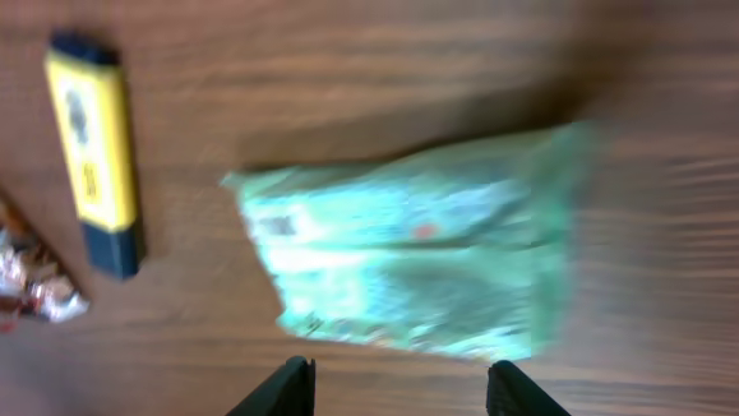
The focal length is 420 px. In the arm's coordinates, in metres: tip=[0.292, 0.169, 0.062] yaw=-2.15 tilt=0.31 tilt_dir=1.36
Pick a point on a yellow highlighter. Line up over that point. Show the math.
Yellow highlighter: pixel (86, 82)
Going straight down, the gripper lands at: (446, 266)
Gap right in the picture ≈ -0.148 m
Gap up in the picture ≈ 0.045 m
Picture right, in the arm's axes = (cos(yaw), sin(yaw)) = (cos(-2.15), sin(-2.15)) = (-0.547, -0.837)
Picture up, in the arm's axes = (-sin(yaw), cos(yaw)) = (0.837, -0.547)
Move = gap right * picture right + gap up * picture up = -0.148 * (-0.547, -0.837) + 0.045 * (0.837, -0.547) = (0.119, 0.099) m
Goal = tip + move = (0.292, 0.169) + (0.119, 0.099) = (0.411, 0.268) m
Distance to move = sqrt(0.119^2 + 0.099^2) = 0.155 m
Lined up to begin with (within 0.02 m)? 0.155 >= 0.02, so no
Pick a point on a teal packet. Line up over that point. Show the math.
Teal packet: pixel (412, 246)
Going straight down, the gripper lands at: (446, 266)
Gap right in the picture ≈ -0.011 m
Gap up in the picture ≈ 0.005 m
Picture right, in the arm's axes = (cos(yaw), sin(yaw)) = (cos(-2.15), sin(-2.15)) = (-0.547, -0.837)
Picture up, in the arm's axes = (-sin(yaw), cos(yaw)) = (0.837, -0.547)
Move = gap right * picture right + gap up * picture up = -0.011 * (-0.547, -0.837) + 0.005 * (0.837, -0.547) = (0.010, 0.006) m
Goal = tip + move = (0.292, 0.169) + (0.010, 0.006) = (0.302, 0.175) m
Distance to move = sqrt(0.010^2 + 0.006^2) = 0.012 m
Lined up to begin with (within 0.02 m)? 0.012 < 0.02, so yes
